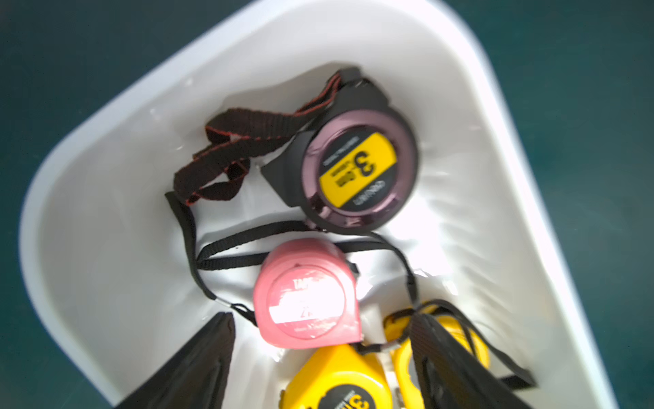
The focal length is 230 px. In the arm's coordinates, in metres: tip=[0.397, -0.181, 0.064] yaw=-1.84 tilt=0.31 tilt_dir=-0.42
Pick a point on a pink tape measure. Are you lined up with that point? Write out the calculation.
Pink tape measure: pixel (306, 296)
Going straight down, the gripper lands at: (322, 295)
Offset right in the image: about -0.008 m
Offset up in the image: about 0.000 m
Image right, in the arm's axes = (cos(yaw), sin(yaw)) = (cos(-1.84), sin(-1.84)) = (-0.266, -0.964)
Image up, in the arm's axes = (-sin(yaw), cos(yaw)) = (0.964, -0.266)
Move = offset right * image right + offset up * image up = -0.008 * (-0.266, -0.964) + 0.000 * (0.964, -0.266) = (0.002, 0.008) m
New position = tip + move = (0.397, -0.181) + (0.002, 0.008) = (0.399, -0.173) m
Length of the move = sqrt(0.002^2 + 0.008^2) = 0.008 m
Lined up (within 0.02 m)? 0.008 < 0.02, so yes
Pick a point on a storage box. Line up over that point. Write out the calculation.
Storage box: pixel (71, 184)
Going straight down, the gripper lands at: (322, 295)
Offset right in the image: about -0.083 m
Offset up in the image: about 0.058 m
Image right, in the arm's axes = (cos(yaw), sin(yaw)) = (cos(-1.84), sin(-1.84)) = (-0.266, -0.964)
Image up, in the arm's axes = (-sin(yaw), cos(yaw)) = (0.964, -0.266)
Move = offset right * image right + offset up * image up = -0.083 * (-0.266, -0.964) + 0.058 * (0.964, -0.266) = (0.078, 0.065) m
New position = tip + move = (0.397, -0.181) + (0.078, 0.065) = (0.475, -0.116) m
Length of the move = sqrt(0.078^2 + 0.065^2) = 0.102 m
Lined up before the move (within 0.02 m)? 0.102 >= 0.02, so no
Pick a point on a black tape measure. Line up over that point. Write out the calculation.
Black tape measure: pixel (357, 169)
Going straight down, the gripper lands at: (322, 295)
Offset right in the image: about 0.016 m
Offset up in the image: about 0.060 m
Image right, in the arm's axes = (cos(yaw), sin(yaw)) = (cos(-1.84), sin(-1.84)) = (-0.266, -0.964)
Image up, in the arm's axes = (-sin(yaw), cos(yaw)) = (0.964, -0.266)
Move = offset right * image right + offset up * image up = 0.016 * (-0.266, -0.964) + 0.060 * (0.964, -0.266) = (0.054, -0.031) m
New position = tip + move = (0.397, -0.181) + (0.054, -0.031) = (0.451, -0.212) m
Length of the move = sqrt(0.054^2 + (-0.031)^2) = 0.062 m
Lined up before the move (within 0.02 m)? 0.062 >= 0.02, so no
